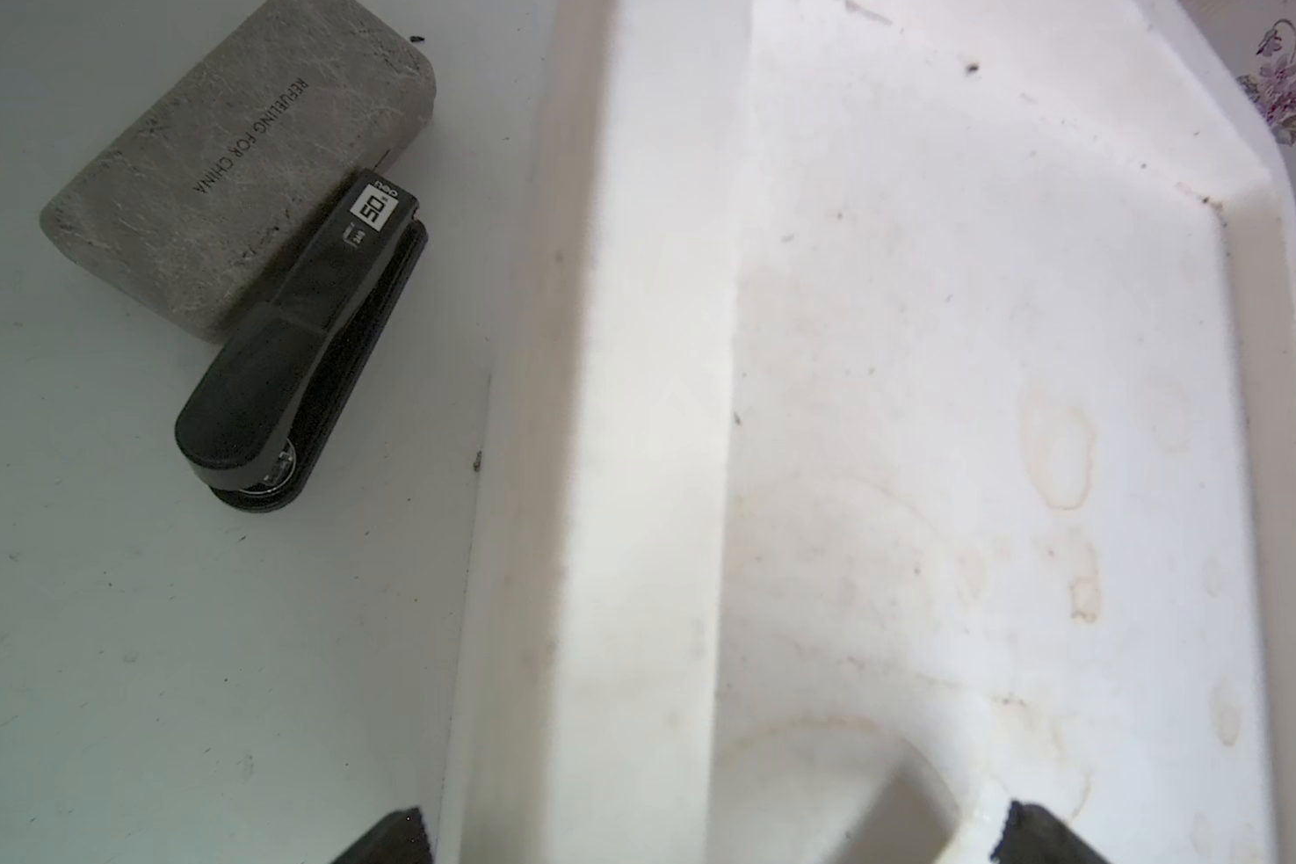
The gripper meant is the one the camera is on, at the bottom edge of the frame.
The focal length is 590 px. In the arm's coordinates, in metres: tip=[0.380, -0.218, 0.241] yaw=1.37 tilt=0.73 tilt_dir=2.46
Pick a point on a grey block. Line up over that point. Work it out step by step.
Grey block: at (187, 216)
Going straight down, the gripper lands at: (720, 839)
Gap right in the image: about -0.155 m
Gap up in the image: about 0.184 m
Image right, in the arm's axes = (cos(yaw), sin(yaw)) = (cos(1.37), sin(1.37)) = (0.199, 0.980)
Image up, in the arm's axes = (-sin(yaw), cos(yaw)) = (-0.980, 0.199)
Move = gap right * image right + gap up * image up = -0.155 * (0.199, 0.980) + 0.184 * (-0.980, 0.199) = (-0.211, -0.115) m
Goal = tip + move = (0.380, -0.218) + (-0.211, -0.115) = (0.169, -0.333) m
Distance to move = sqrt((-0.211)^2 + (-0.115)^2) = 0.240 m
Already lined up (within 0.02 m)? 0.240 >= 0.02, so no
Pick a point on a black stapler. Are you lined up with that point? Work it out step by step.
Black stapler: at (264, 407)
Going straight down, the gripper lands at: (720, 839)
Gap right in the image: about -0.115 m
Gap up in the image: about 0.106 m
Image right, in the arm's axes = (cos(yaw), sin(yaw)) = (cos(1.37), sin(1.37)) = (0.199, 0.980)
Image up, in the arm's axes = (-sin(yaw), cos(yaw)) = (-0.980, 0.199)
Move = gap right * image right + gap up * image up = -0.115 * (0.199, 0.980) + 0.106 * (-0.980, 0.199) = (-0.127, -0.092) m
Goal = tip + move = (0.380, -0.218) + (-0.127, -0.092) = (0.253, -0.310) m
Distance to move = sqrt((-0.127)^2 + (-0.092)^2) = 0.157 m
Lined up (within 0.02 m)? 0.157 >= 0.02, so no
